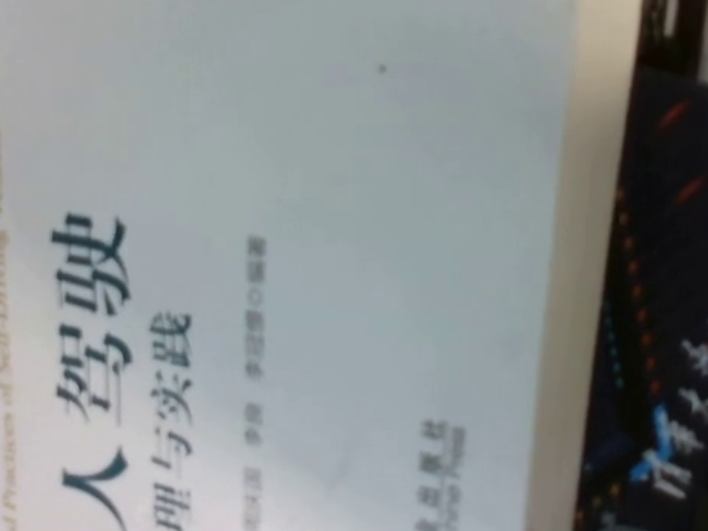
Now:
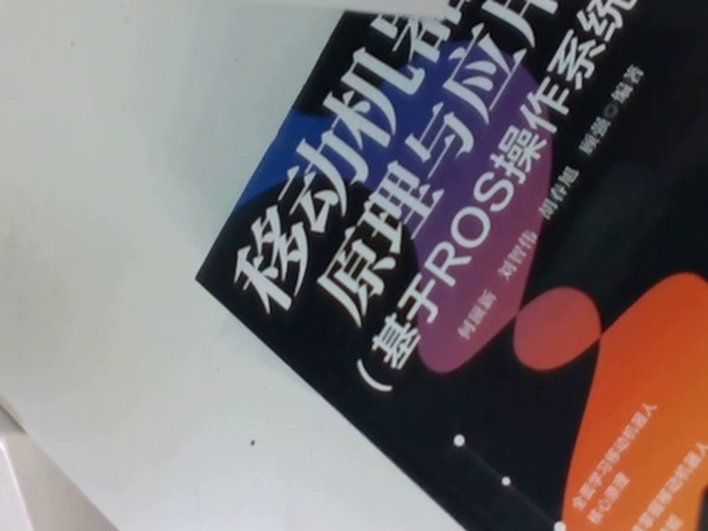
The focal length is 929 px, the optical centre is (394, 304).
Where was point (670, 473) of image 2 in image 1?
out of view
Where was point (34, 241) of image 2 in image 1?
out of view
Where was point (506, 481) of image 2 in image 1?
out of view
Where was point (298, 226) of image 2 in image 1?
out of view
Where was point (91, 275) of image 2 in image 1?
out of view
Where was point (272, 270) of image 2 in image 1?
out of view
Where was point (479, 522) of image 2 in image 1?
out of view
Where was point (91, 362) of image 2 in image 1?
out of view
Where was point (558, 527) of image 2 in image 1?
out of view
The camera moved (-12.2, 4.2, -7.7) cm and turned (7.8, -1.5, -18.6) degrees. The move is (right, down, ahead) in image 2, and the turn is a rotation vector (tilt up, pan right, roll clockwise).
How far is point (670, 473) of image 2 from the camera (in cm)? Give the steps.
Same point in image 1: out of view, so can't triangulate
Estimated depth ≈ 23.1 cm
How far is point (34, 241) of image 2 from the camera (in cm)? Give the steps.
Same point in image 1: out of view, so can't triangulate
Estimated depth ≈ 47.7 cm
